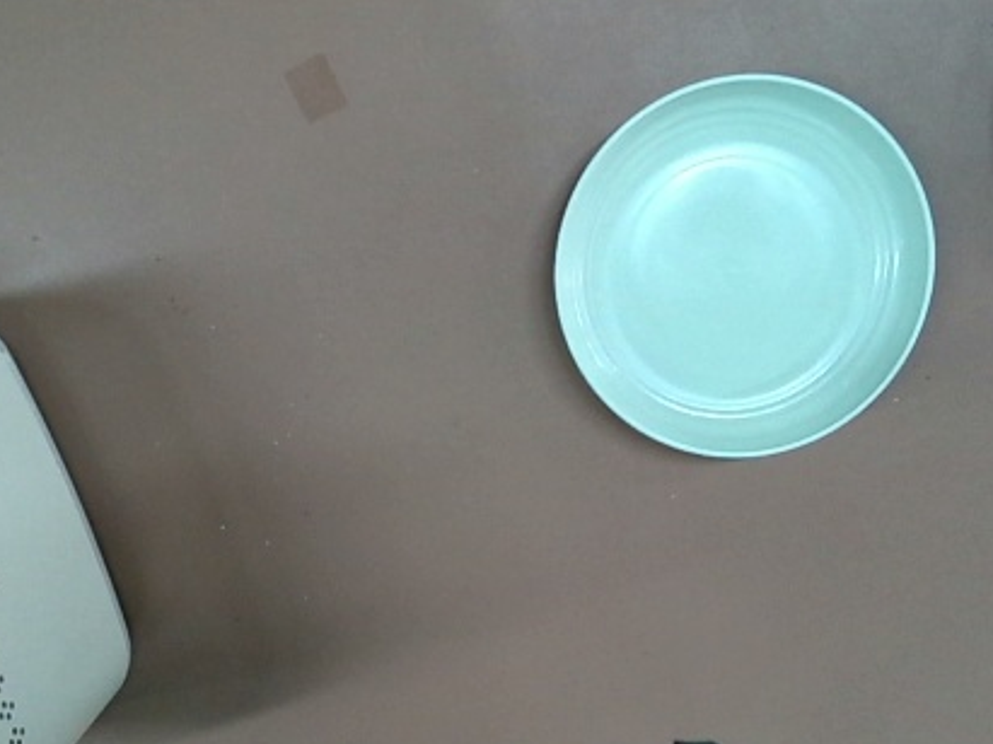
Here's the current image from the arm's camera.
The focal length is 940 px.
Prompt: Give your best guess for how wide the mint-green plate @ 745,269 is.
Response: ~200 mm

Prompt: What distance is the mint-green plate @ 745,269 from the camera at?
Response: ~507 mm

